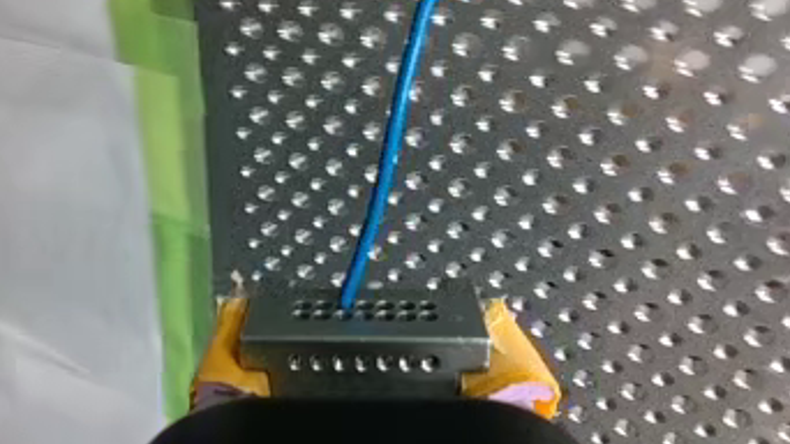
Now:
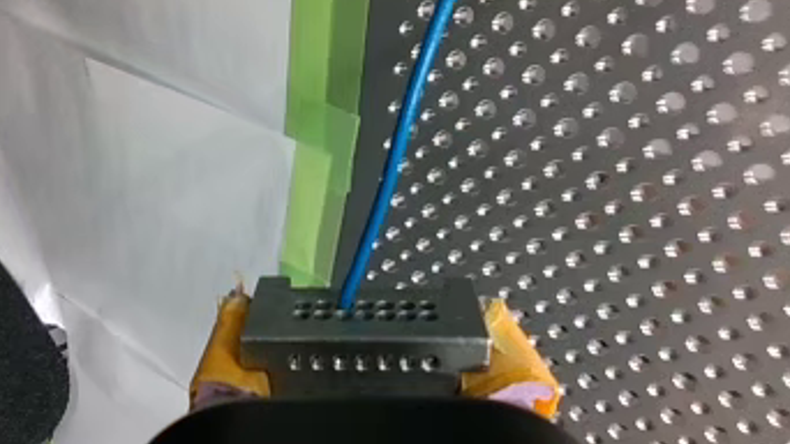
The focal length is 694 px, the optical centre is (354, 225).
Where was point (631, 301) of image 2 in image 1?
[528, 178]
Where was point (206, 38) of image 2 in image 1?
out of view
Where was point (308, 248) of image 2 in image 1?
[175, 190]
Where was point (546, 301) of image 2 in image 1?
[438, 198]
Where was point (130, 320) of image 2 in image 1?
[14, 313]
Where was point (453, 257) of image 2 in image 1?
[331, 168]
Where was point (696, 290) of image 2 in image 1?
[595, 150]
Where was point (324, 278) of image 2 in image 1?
[201, 223]
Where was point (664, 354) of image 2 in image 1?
[572, 231]
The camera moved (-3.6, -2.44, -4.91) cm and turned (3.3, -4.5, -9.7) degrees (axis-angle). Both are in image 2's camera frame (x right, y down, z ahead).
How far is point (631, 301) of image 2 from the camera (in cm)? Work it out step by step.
Same point in image 1: (528, 178)
Lens distortion: small
With the camera's turn undone = (528, 178) rotated by (-3.3, 4.5, 9.7) degrees = (589, 253)
Parallax in y = 253 - 301 = -48 px
Pixels from centre = 253 - 225 = 28 px
Depth = (focal length * move down - pixels from centre * move ahead) / parallax = (694 * (-2.44) - 28 * (-4.91)) / (-48) = (-1693.36 - (-137.48)) / (-48) = -1555.88 / (-48) = 32.4 cm
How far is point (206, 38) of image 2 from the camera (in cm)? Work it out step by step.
Same point in image 1: out of view, so can't triangulate
Depth: about 43.3 cm
